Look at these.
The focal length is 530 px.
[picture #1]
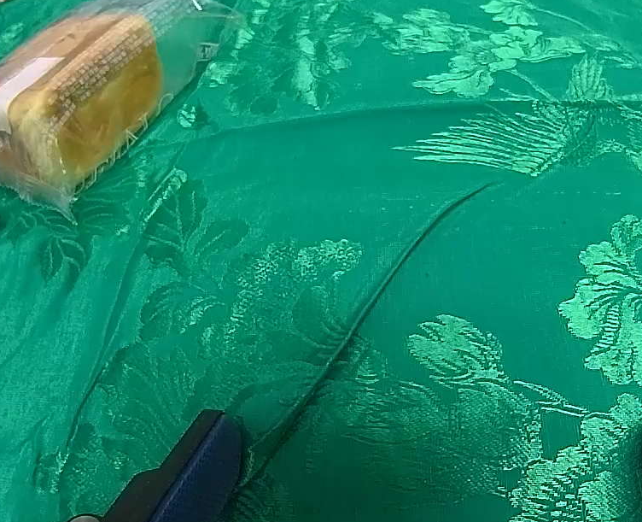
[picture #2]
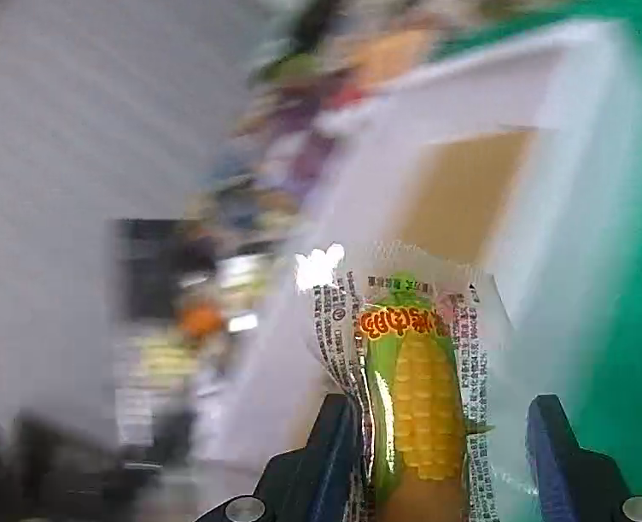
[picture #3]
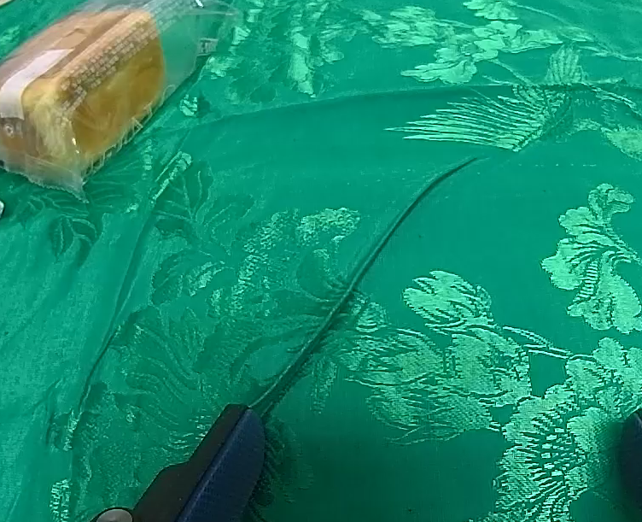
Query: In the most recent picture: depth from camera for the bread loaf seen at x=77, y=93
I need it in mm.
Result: 184 mm
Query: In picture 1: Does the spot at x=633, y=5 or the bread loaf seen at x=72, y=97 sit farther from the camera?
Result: the spot at x=633, y=5
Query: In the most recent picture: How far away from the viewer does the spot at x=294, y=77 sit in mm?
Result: 225 mm
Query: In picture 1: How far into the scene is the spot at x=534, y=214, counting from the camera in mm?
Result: 147 mm
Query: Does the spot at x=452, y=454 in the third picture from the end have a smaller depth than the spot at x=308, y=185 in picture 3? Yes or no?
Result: yes
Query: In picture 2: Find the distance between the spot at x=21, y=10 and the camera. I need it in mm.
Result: 2201 mm
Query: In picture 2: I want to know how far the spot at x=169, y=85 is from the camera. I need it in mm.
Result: 2599 mm
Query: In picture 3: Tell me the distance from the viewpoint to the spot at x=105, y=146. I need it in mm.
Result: 206 mm
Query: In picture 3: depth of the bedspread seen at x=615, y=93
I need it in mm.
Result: 186 mm
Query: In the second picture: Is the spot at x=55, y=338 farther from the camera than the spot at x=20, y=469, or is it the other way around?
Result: the spot at x=55, y=338
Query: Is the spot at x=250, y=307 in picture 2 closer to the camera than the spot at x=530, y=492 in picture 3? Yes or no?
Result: no
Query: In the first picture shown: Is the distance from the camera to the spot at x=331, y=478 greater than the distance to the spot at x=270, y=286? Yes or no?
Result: no
